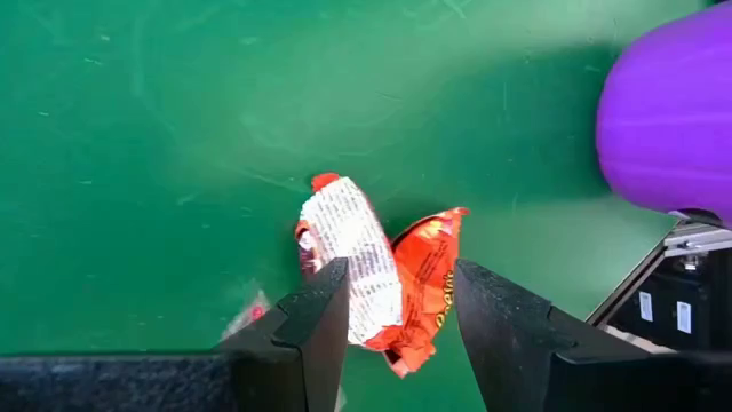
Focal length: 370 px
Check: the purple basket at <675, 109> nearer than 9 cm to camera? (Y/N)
N
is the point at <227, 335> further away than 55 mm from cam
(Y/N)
Y
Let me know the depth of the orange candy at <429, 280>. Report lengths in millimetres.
159 mm
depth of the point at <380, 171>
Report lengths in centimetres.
16 cm
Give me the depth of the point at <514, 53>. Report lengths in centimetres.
19 cm
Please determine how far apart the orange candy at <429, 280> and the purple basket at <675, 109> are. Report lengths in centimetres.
16 cm
